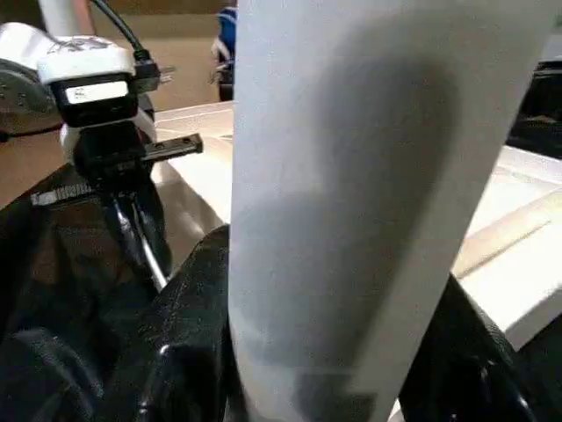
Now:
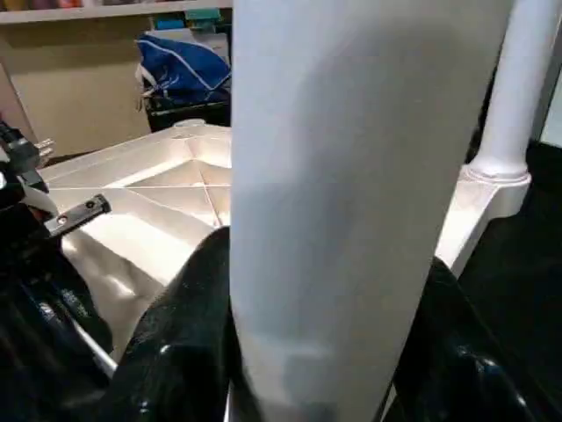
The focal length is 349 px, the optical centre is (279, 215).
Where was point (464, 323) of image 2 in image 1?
on the gripper
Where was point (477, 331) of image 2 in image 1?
on the gripper
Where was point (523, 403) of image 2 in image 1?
on the gripper
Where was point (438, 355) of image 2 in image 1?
on the gripper
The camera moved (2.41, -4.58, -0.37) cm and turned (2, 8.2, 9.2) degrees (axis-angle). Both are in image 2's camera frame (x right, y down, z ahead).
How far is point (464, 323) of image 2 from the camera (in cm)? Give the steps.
In image 1: it moves with the camera, so can't triangulate
Depth by eye ~ 6.4 cm
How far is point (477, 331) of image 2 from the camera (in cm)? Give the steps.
In image 1: it moves with the camera, so can't triangulate
Depth by eye ~ 6.3 cm
